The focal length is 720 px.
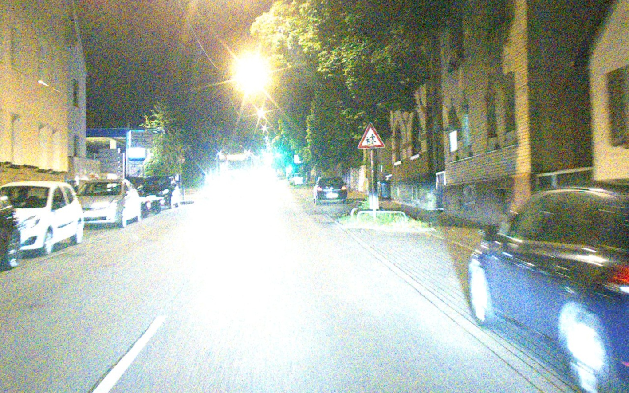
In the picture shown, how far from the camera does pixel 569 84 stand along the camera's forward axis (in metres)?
17.1

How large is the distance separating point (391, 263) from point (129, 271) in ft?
14.9

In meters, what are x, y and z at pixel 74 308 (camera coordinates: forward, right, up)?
(8.66, -2.91, -1.30)

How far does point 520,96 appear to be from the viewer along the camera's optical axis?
17.8 m

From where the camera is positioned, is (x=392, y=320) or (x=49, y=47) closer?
(x=392, y=320)

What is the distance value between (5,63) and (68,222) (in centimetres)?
931

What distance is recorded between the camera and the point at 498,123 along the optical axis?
64.6 feet

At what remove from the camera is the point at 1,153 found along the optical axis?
22.7m

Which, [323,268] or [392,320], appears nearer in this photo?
[392,320]

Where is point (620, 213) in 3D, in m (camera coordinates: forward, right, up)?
(4.93, 2.08, -0.11)

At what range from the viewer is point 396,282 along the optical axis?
10.6 metres

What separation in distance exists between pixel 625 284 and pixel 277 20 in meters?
18.4

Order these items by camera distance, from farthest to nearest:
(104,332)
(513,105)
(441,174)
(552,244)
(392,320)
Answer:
(441,174) > (513,105) > (392,320) > (104,332) > (552,244)

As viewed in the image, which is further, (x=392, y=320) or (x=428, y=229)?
(x=428, y=229)

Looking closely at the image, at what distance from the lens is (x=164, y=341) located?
22.6 feet

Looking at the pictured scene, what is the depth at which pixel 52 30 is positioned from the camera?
1087 inches

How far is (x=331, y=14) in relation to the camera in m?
19.8

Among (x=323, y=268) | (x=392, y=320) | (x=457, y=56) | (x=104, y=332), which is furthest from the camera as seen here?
(x=457, y=56)

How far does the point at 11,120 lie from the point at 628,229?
22123 millimetres

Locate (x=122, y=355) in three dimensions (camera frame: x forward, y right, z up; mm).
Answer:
(6387, -1718, -1350)

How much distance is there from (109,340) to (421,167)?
2478cm

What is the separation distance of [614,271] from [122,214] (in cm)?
1908

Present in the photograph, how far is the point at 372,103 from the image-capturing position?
2160 centimetres
